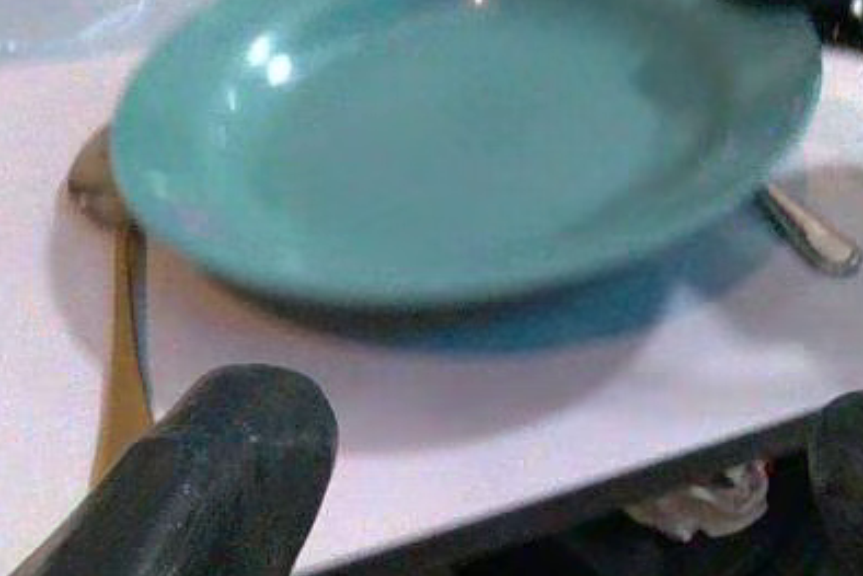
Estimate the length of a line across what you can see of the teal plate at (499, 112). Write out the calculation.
Actual size ≈ 21.2 cm
Edge pixels: (115, 129), (813, 99)
Size in the image = √((813 - 115)² + (129 - 99)²) = 699 px
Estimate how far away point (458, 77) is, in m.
0.34
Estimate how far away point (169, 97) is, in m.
0.30
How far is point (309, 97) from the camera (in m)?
0.33
